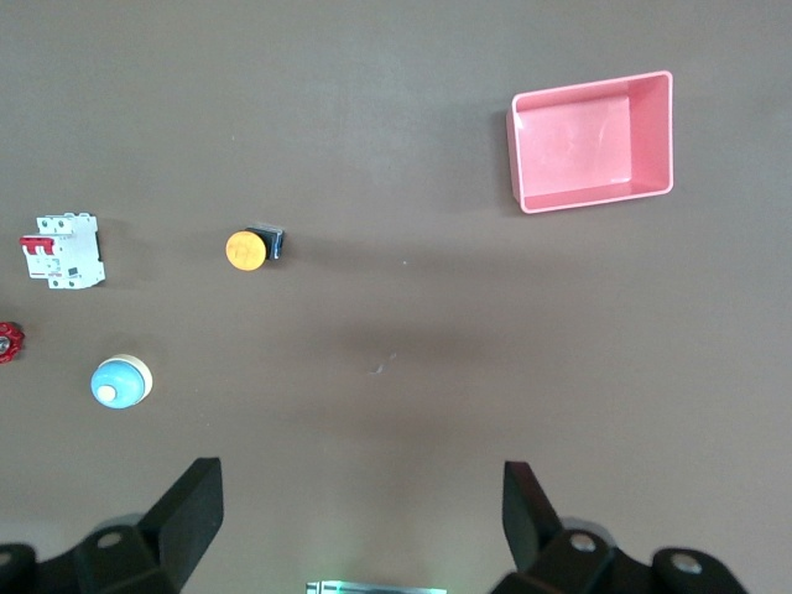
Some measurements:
Query: How big is the gap between the gripper tips and the yellow button in centimeters?
Result: 34.5
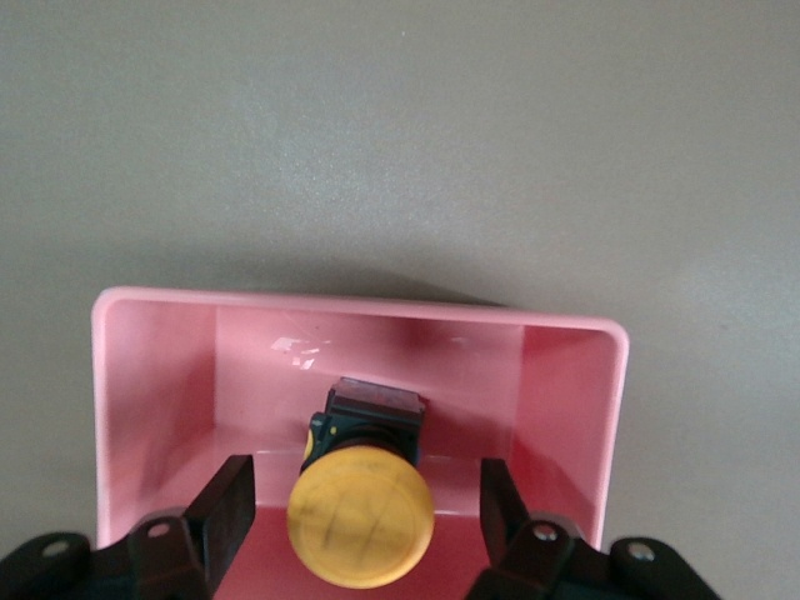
Query: How big is the gap between the gripper tips and the yellow button at <359, 515> in centimeters?
Result: 4.1
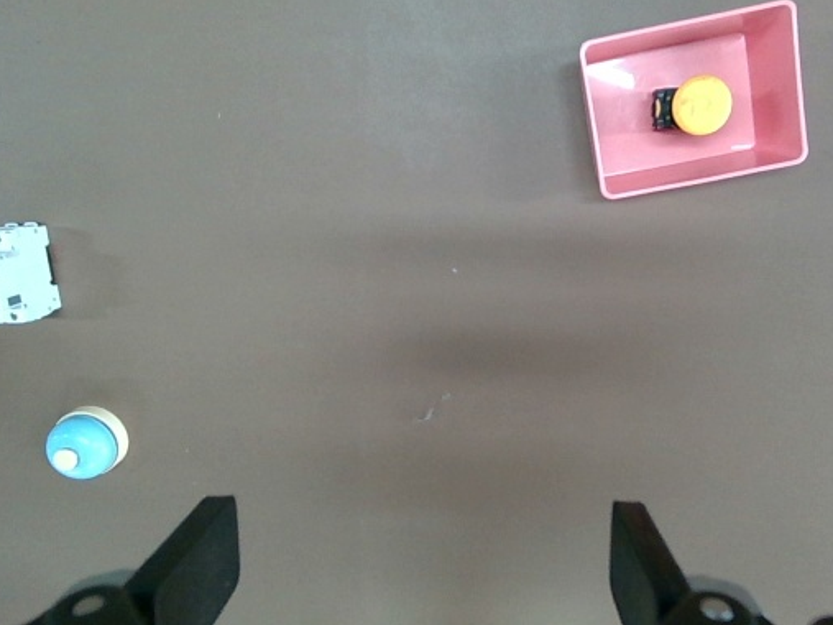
Query: How big is the gap between the gripper tips and the yellow button in centimeters?
Result: 35.7
